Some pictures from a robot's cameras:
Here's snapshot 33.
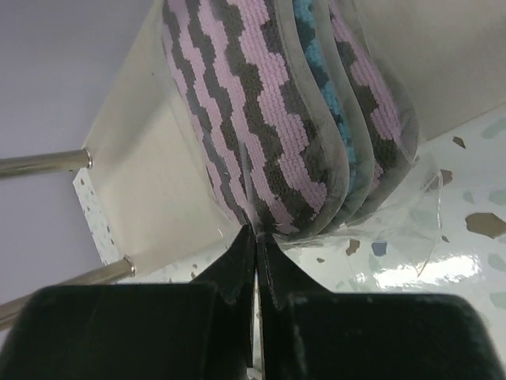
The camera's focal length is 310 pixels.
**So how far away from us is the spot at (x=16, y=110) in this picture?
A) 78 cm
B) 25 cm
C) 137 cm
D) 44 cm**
D)

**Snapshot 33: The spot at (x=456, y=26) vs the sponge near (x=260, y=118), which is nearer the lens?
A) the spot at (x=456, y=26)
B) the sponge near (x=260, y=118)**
B)

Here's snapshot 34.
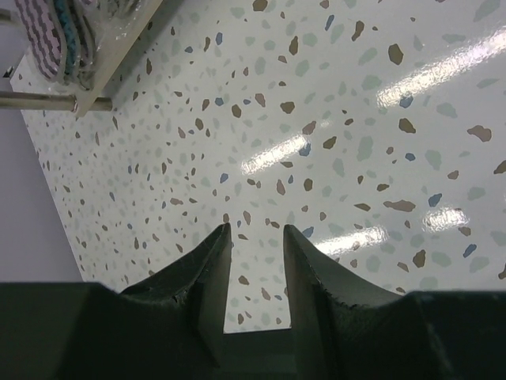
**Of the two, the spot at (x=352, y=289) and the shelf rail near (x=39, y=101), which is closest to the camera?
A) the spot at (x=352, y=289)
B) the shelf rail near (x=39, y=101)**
A)

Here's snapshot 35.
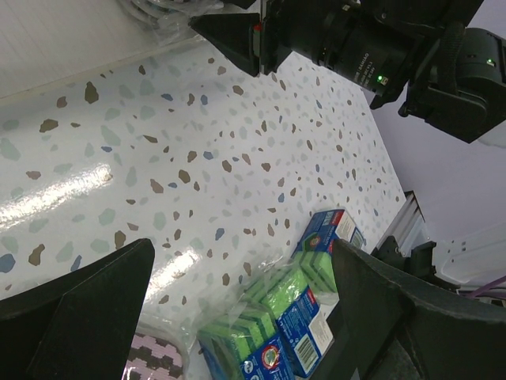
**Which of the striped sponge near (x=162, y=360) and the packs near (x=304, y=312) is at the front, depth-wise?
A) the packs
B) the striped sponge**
B)

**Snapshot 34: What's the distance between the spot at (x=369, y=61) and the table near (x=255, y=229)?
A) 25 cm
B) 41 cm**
A)

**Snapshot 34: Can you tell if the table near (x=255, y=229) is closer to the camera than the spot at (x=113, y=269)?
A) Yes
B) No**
A)

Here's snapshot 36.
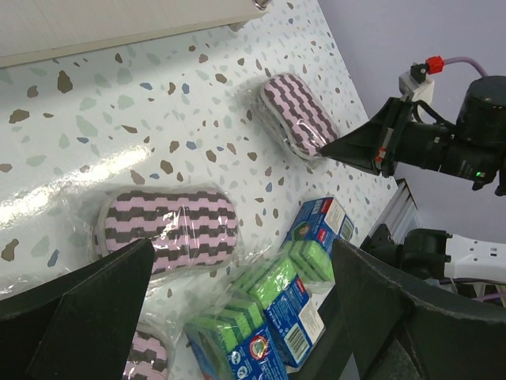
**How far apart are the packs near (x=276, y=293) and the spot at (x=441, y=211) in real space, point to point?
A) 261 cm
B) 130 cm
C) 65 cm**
C)

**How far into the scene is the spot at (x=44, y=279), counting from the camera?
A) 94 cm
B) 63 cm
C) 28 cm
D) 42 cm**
C)

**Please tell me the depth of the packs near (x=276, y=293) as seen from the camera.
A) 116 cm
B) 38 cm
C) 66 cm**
B)

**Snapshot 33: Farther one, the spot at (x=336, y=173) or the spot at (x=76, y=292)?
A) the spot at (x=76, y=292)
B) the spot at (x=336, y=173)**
B)

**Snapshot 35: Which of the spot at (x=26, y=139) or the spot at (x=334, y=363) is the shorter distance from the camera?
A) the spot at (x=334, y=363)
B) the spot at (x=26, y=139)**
B)

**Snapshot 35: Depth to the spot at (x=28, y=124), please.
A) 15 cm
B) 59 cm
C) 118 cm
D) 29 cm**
D)

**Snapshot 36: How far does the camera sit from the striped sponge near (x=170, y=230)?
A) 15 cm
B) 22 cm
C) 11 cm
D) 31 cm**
D)

